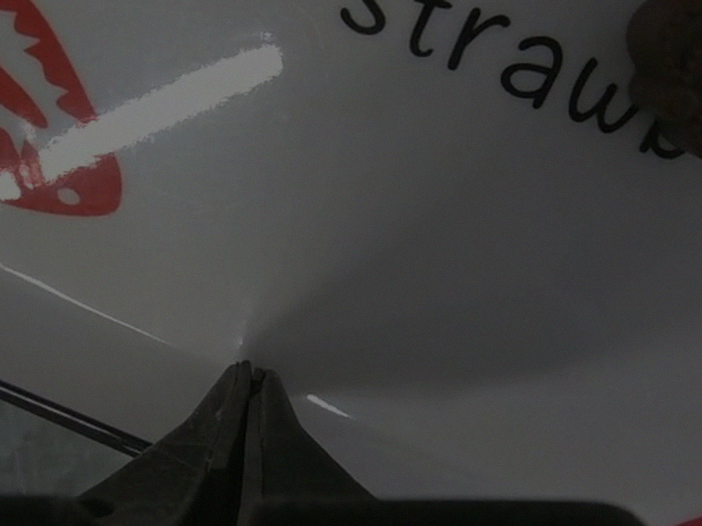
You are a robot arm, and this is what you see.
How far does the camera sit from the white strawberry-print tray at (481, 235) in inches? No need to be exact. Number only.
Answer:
5
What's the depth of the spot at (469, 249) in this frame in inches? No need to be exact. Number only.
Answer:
5
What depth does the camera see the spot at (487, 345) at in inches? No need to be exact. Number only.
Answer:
6
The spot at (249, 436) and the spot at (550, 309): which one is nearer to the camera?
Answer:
spot at (249, 436)
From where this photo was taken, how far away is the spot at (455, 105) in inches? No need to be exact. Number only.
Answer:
5
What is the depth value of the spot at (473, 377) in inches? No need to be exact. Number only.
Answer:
6
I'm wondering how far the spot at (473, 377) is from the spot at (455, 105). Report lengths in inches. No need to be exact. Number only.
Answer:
2
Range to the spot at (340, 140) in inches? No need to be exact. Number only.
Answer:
5
